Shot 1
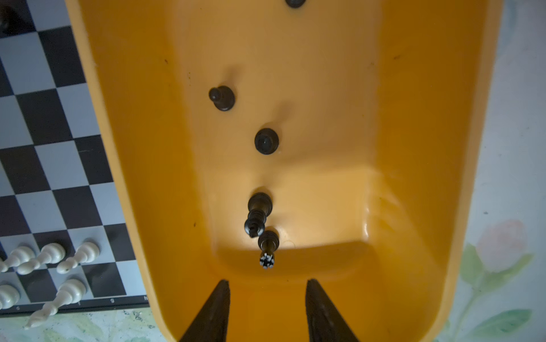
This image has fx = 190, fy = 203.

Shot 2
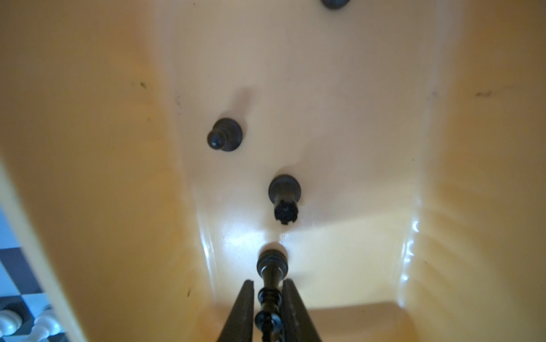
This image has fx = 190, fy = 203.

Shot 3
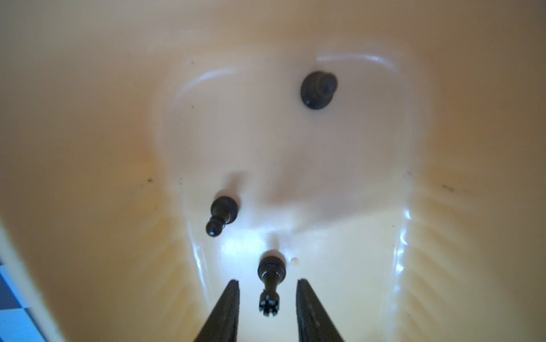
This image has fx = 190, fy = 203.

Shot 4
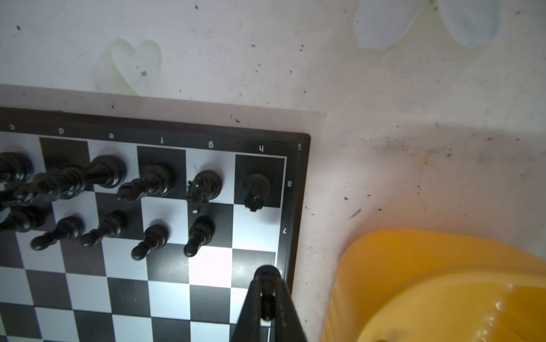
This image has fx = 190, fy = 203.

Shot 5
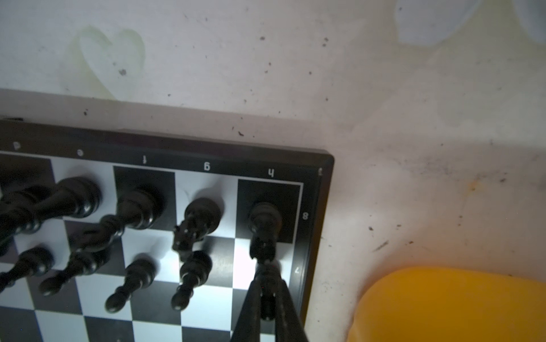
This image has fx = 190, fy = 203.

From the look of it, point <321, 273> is 13 centimeters from the camera.
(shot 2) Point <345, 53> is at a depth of 9 centimeters.
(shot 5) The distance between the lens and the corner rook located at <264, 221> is 9 centimeters.
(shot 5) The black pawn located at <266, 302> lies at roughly 8 centimeters from the camera.
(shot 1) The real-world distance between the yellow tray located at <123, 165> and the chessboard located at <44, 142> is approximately 11 centimeters.
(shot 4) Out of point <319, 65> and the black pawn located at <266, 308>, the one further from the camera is point <319, 65>.
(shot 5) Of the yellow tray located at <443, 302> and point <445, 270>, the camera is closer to the yellow tray located at <443, 302>.
